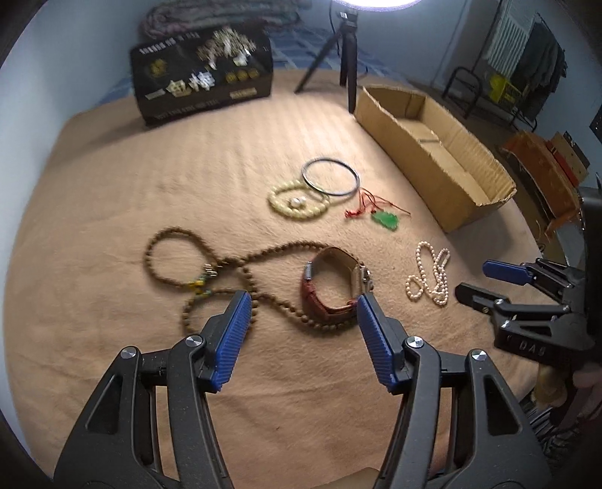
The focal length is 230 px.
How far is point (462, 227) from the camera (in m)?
0.262
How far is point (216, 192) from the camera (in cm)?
24.2
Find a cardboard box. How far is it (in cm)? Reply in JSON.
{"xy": [184, 73], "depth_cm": 26.1}
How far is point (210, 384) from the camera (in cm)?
6.3
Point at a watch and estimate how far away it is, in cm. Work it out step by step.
Position in the image: (360, 281)
Endpoints: (313, 318), (352, 255)
Size in the image = √((352 - 313)² + (318 - 255)²) = 74 px
Real size ≈ 6.6 cm
Depth = focal length · real size / size in the image = 230 · 6.6 / 74 = 20.5 cm
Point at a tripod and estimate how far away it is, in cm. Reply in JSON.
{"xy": [350, 70], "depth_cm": 32.9}
